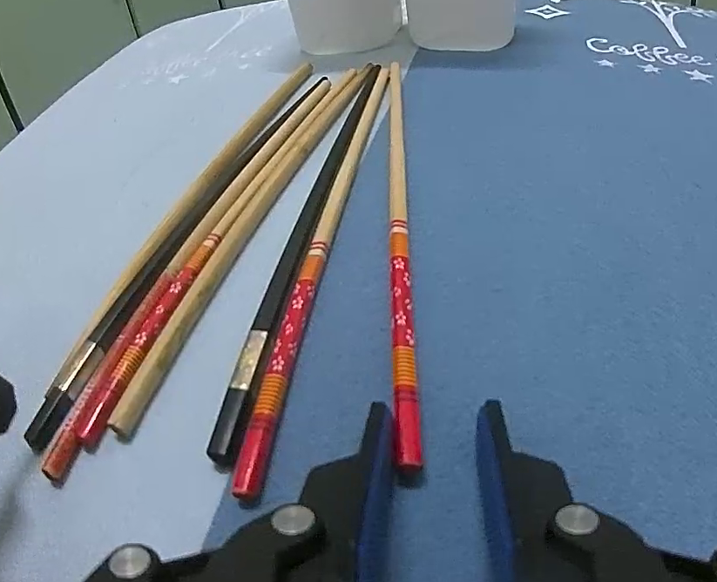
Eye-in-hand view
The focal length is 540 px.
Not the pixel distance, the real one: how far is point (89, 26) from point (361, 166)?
157.0 centimetres.
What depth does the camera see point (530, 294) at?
15.2 centimetres.
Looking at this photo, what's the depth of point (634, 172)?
18.5 centimetres.
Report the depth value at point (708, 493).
9.8 centimetres.
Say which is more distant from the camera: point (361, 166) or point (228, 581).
Point (361, 166).
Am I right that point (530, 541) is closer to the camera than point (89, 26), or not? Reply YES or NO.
YES.
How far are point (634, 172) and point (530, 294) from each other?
8.1 centimetres.
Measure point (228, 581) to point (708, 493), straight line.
10.4 centimetres.
